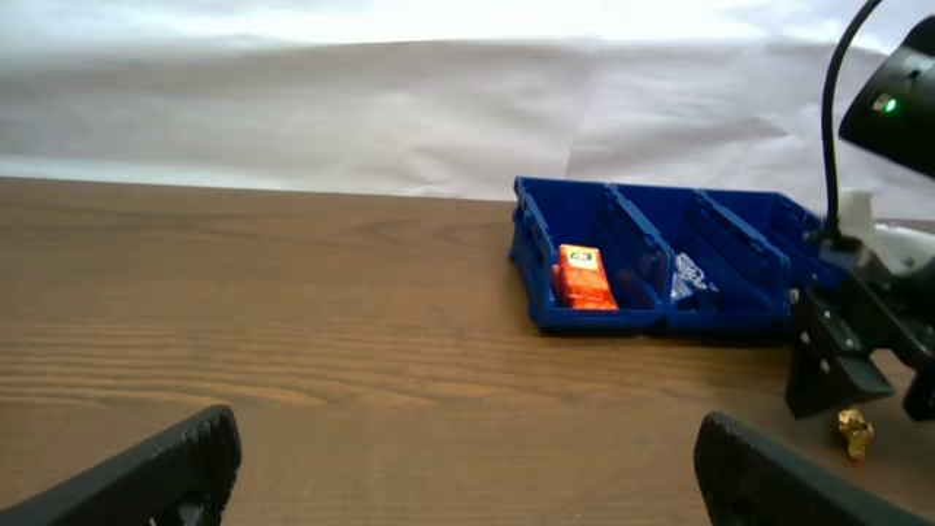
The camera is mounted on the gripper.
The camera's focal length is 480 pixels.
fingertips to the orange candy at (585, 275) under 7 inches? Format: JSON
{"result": false}
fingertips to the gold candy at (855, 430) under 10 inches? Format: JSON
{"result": false}
